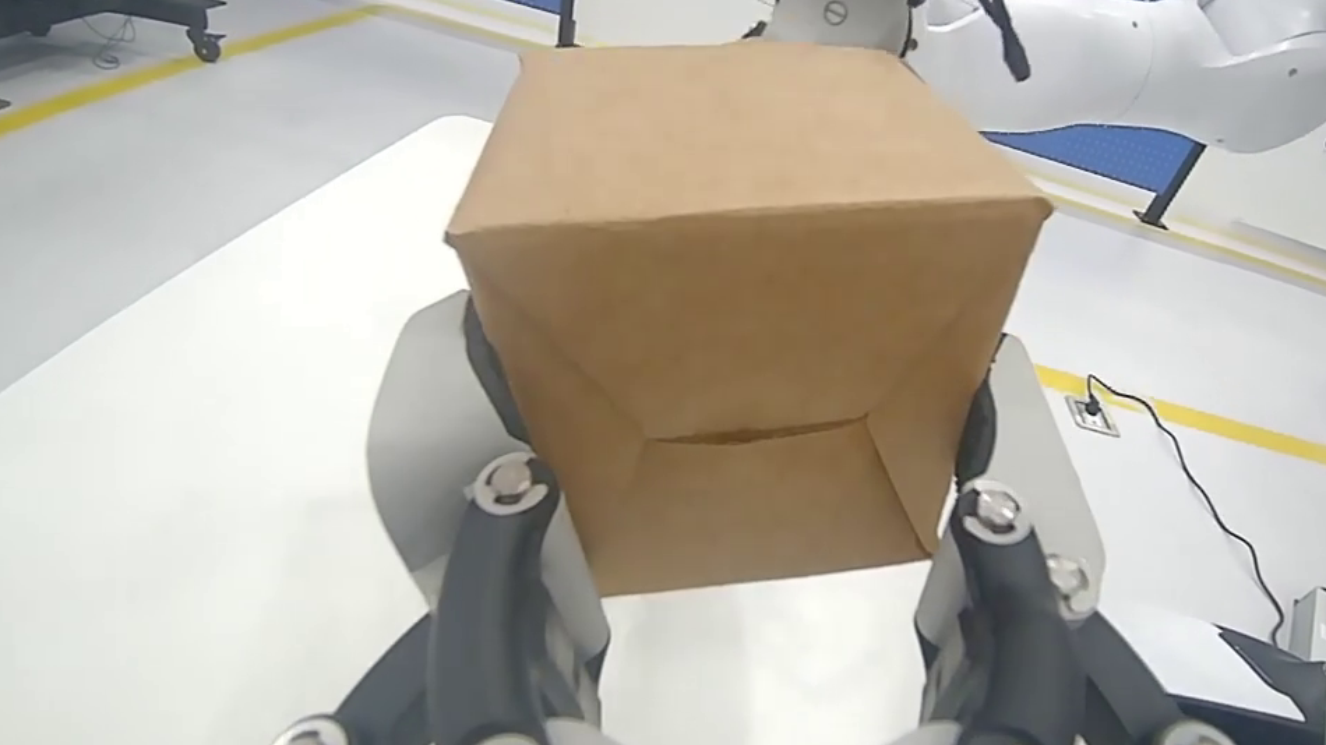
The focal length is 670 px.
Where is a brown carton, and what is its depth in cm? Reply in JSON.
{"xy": [741, 225], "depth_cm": 8.8}
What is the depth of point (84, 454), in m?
0.29
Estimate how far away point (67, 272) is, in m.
1.19
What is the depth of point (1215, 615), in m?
1.28
